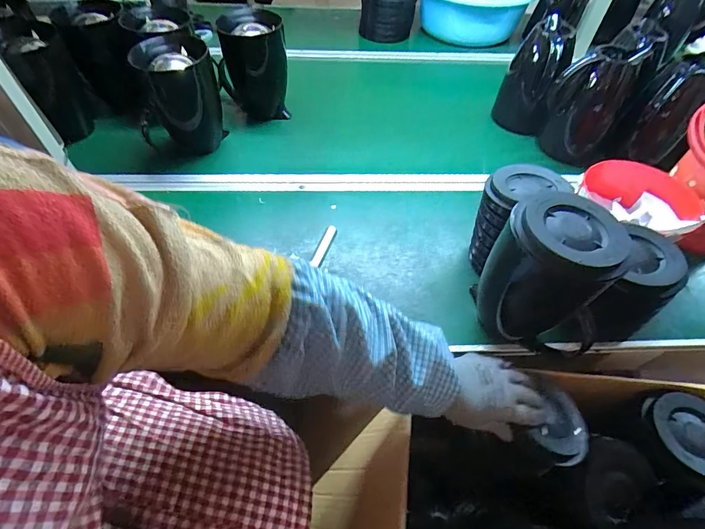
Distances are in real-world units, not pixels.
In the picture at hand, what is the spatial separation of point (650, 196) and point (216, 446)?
0.77m

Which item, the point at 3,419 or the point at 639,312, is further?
the point at 639,312

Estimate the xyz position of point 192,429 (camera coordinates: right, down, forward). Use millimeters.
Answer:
(-162, 167, 377)

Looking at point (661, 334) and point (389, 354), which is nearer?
point (389, 354)

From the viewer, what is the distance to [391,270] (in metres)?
0.60

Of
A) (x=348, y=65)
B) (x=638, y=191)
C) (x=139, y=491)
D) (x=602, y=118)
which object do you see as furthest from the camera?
(x=348, y=65)

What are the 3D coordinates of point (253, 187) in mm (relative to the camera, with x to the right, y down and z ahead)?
(-190, -148, 720)

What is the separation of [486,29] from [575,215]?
965mm

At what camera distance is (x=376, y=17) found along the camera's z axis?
43.87 inches

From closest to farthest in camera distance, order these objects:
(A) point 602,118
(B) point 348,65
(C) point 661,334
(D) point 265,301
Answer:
(D) point 265,301, (C) point 661,334, (A) point 602,118, (B) point 348,65

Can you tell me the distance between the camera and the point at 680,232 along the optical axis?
0.54m

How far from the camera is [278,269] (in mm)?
313

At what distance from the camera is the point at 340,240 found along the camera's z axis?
2.093ft

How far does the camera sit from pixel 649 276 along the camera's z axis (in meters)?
0.47

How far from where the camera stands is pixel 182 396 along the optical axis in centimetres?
42.1

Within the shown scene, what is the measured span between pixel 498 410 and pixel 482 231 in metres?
0.29

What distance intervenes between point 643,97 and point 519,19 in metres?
0.59

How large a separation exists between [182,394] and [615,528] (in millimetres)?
547

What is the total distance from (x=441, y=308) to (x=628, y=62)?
0.60 m

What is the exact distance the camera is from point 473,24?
1.10 meters

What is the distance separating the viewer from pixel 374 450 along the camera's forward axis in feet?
1.65

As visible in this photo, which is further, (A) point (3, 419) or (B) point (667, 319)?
(B) point (667, 319)

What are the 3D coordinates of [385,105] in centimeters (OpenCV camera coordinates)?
(9.7, -47.1, 110.8)
